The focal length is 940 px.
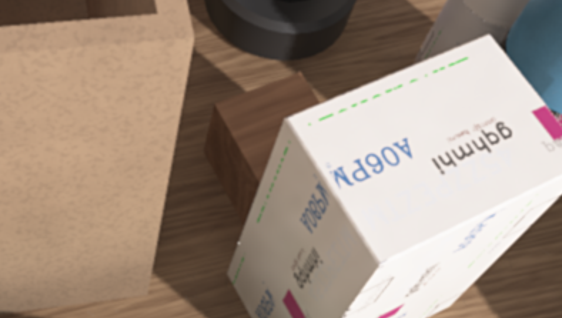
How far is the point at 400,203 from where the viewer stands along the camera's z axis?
0.34 meters

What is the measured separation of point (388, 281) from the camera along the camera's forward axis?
0.35 meters

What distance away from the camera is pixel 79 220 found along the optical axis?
372 millimetres

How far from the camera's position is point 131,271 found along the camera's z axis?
43.3 cm

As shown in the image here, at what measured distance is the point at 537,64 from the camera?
41.9 cm

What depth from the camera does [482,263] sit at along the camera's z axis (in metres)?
0.43
